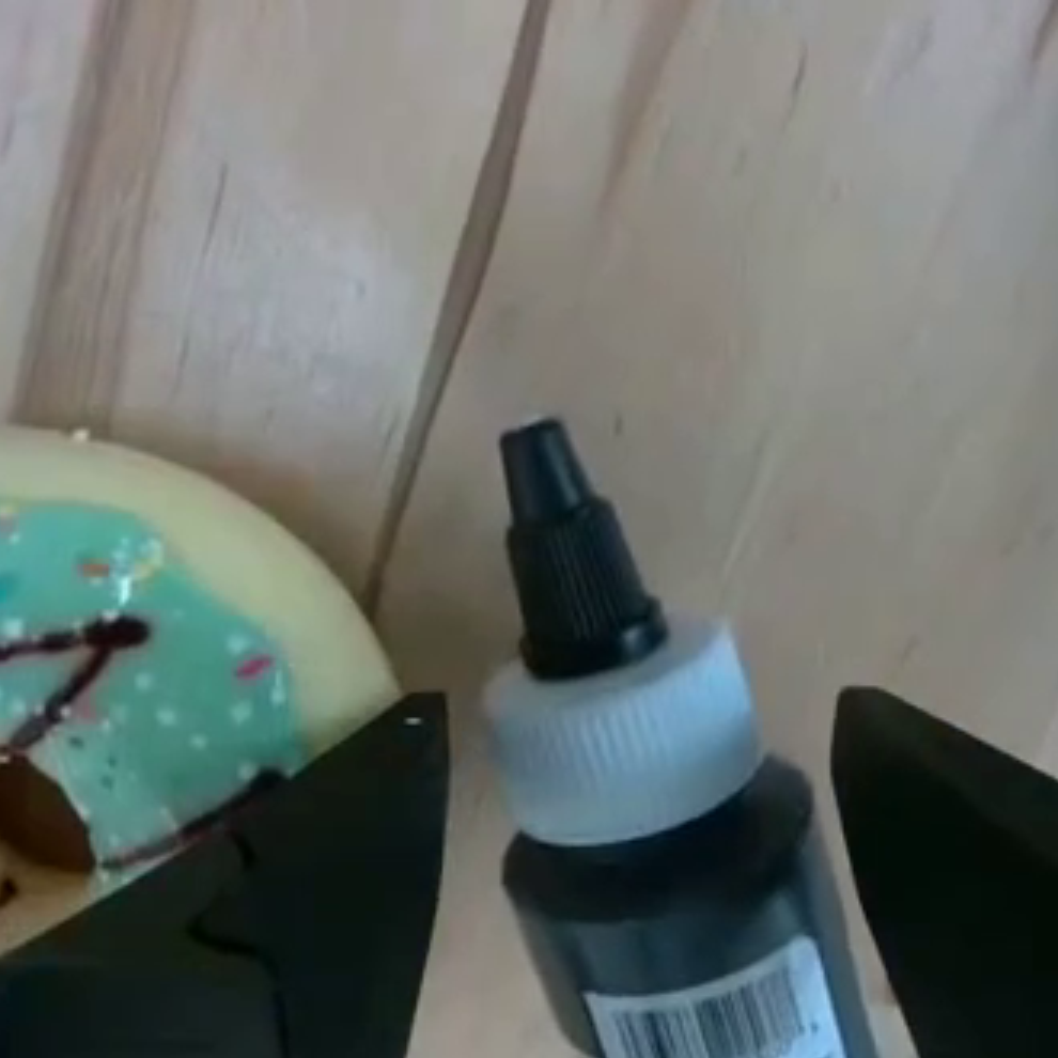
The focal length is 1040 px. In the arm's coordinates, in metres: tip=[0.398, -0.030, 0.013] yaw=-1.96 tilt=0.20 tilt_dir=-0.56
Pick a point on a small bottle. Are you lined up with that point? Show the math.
Small bottle: pixel (668, 876)
Where the gripper would land: (668, 746)
Gap right in the picture ≈ -0.002 m
Gap up in the picture ≈ -0.006 m
Picture right, in the arm's axes = (cos(yaw), sin(yaw)) = (cos(-1.96), sin(-1.96)) = (-0.379, -0.925)
Picture up, in the arm's axes = (-sin(yaw), cos(yaw)) = (0.925, -0.379)
Move = gap right × picture right + gap up × picture up = -0.002 × (-0.379, -0.925) + (-0.006) × (0.925, -0.379) = (-0.005, 0.004) m
Target = tip + move = (0.398, -0.030) + (-0.005, 0.004) = (0.393, -0.026) m
Length of the move = √((-0.005)² + 0.004²) = 0.006 m
Lined up (within 0.02 m)? 0.006 < 0.02, so yes
